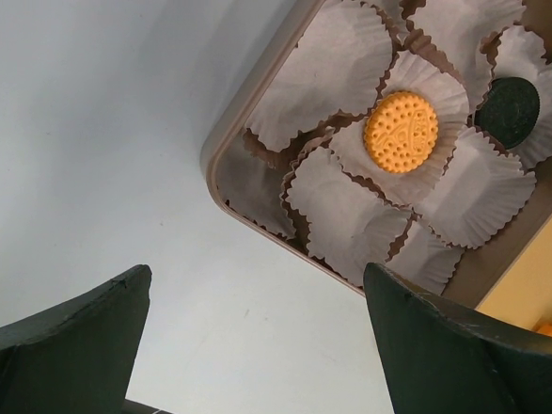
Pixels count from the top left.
In the camera's view, which way would the tan round at 401,131 need to slide to line up with the black disc at 509,112: right or left?
Answer: right
To keep clear of the tan round at 401,131, which way should the gripper head, left or right, from the camera's view?
Answer: left
